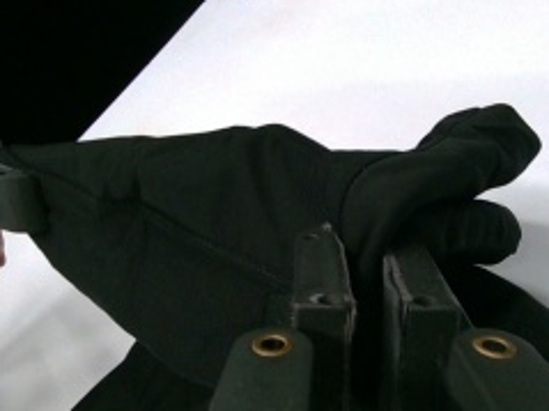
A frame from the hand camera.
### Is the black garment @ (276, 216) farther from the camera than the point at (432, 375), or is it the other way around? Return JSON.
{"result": "black garment @ (276, 216)"}

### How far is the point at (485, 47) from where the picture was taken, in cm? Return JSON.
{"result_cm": 29.2}

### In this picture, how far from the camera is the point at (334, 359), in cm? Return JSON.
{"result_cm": 7.7}

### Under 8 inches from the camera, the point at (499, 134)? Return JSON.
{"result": true}

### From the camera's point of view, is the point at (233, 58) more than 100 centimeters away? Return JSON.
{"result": false}

